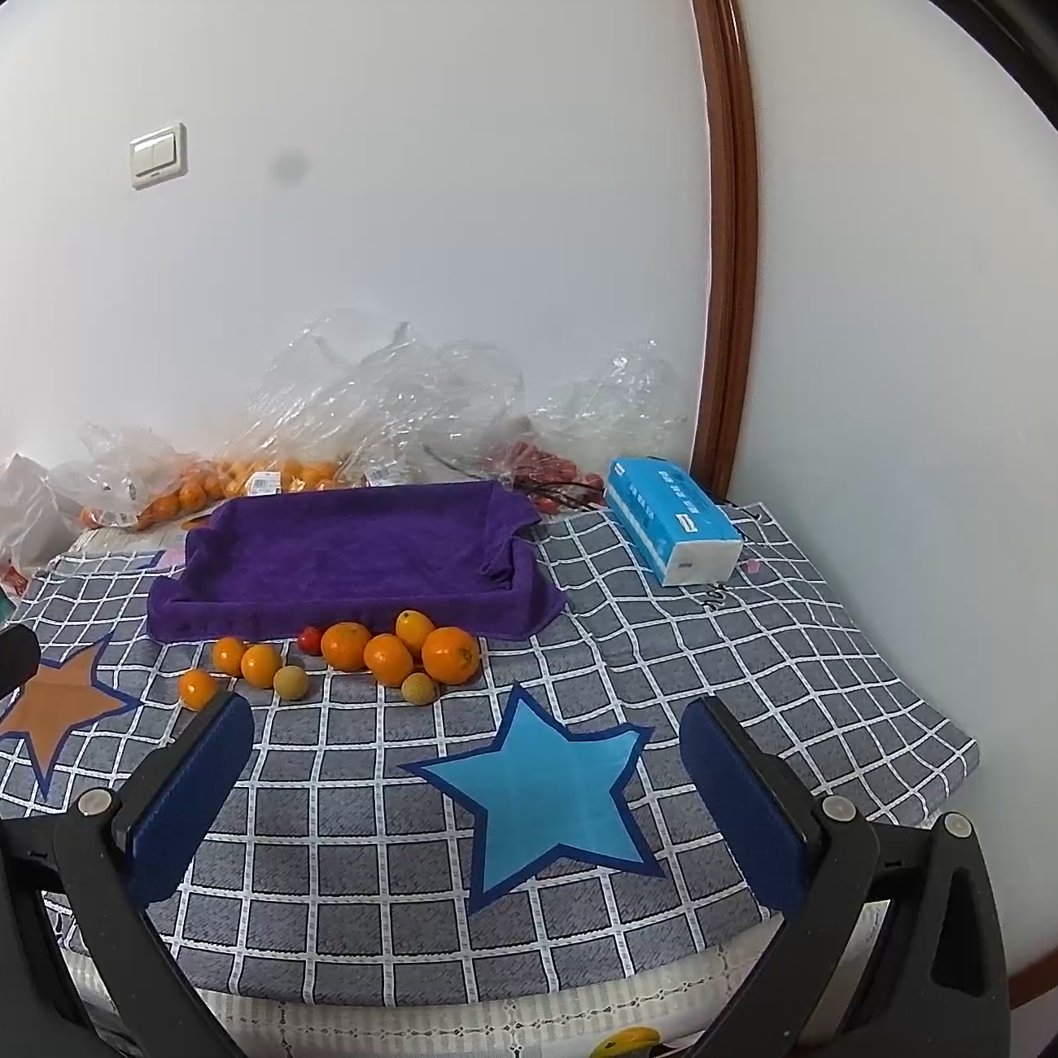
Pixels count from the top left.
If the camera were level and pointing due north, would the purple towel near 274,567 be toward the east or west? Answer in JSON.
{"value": "west"}
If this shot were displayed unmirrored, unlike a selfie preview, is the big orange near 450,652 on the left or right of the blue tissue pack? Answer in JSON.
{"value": "left"}
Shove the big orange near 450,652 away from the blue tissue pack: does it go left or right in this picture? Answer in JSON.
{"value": "left"}
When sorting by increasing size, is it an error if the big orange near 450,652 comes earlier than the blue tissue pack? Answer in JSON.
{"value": "no"}
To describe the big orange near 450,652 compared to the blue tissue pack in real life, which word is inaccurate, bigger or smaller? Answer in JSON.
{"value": "bigger"}
